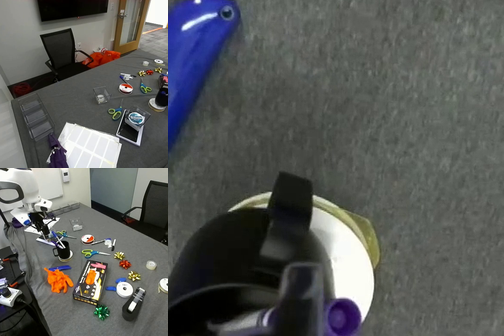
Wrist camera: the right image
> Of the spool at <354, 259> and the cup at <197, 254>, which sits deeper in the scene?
the spool
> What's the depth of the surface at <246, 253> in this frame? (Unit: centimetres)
~25.8 centimetres
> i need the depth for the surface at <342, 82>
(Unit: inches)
~13.6 inches
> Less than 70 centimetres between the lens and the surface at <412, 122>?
yes
